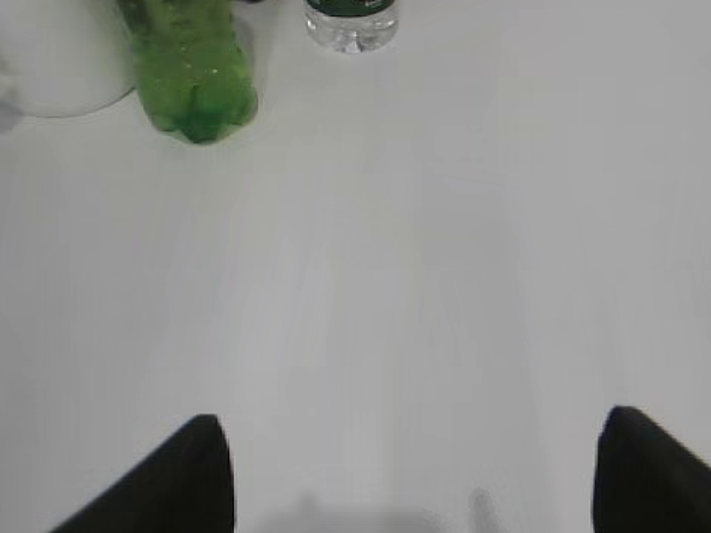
1. Dragging the mouse pointer from the white mug near (30, 49) to the sprite near (189, 56) in this image, which way would it move, right or left?
right
2. If I poke the right side of the sprite near (189, 56), as seen in the image, does it move closer to the white mug near (30, 49)?
yes
